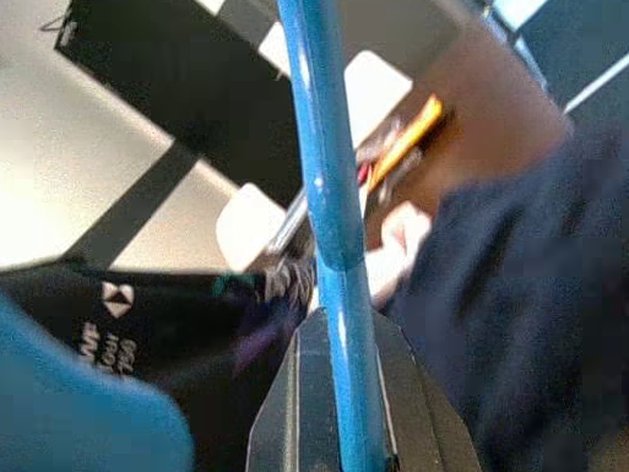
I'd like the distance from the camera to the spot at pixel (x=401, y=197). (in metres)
about 0.492 m
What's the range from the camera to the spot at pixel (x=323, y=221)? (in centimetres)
about 6.8 cm
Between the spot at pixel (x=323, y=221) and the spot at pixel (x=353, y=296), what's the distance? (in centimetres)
about 1.2 cm
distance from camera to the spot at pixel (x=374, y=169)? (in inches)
about 21.9 in
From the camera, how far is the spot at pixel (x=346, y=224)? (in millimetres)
about 68 mm
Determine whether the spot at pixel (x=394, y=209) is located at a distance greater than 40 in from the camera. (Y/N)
N
